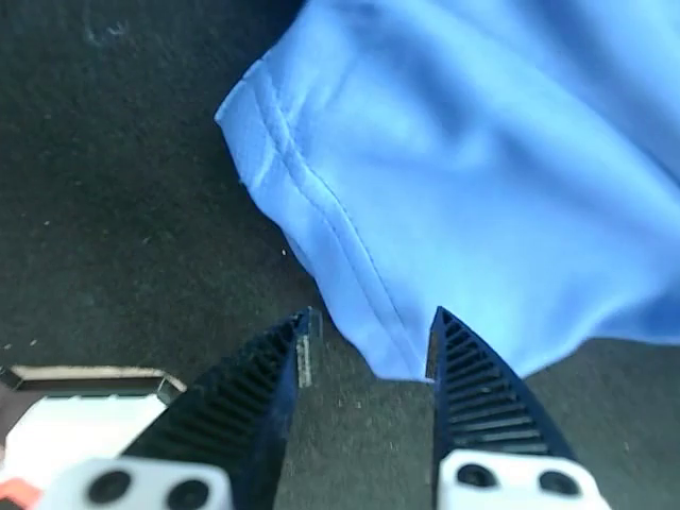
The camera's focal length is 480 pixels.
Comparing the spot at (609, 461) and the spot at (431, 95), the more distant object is the spot at (609, 461).
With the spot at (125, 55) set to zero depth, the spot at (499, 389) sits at -36 mm.
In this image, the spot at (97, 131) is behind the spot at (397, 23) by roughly 20 mm.
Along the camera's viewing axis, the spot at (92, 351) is 182 mm out.
